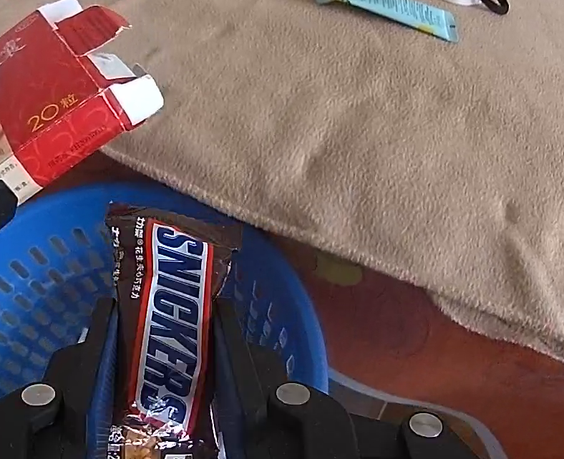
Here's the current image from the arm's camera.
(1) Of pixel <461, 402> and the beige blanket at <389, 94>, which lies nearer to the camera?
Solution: The beige blanket at <389, 94> is nearer.
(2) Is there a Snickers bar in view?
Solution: Yes, there is a Snickers bar in view.
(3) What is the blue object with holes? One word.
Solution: Basket
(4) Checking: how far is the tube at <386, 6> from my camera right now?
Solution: Estimated at 25.1 centimeters.
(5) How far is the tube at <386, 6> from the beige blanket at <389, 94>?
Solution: roughly 7.0 centimeters
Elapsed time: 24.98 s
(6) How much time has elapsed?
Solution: The elapsed time is 24.98 s.
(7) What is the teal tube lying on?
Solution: A beige fleece blanket
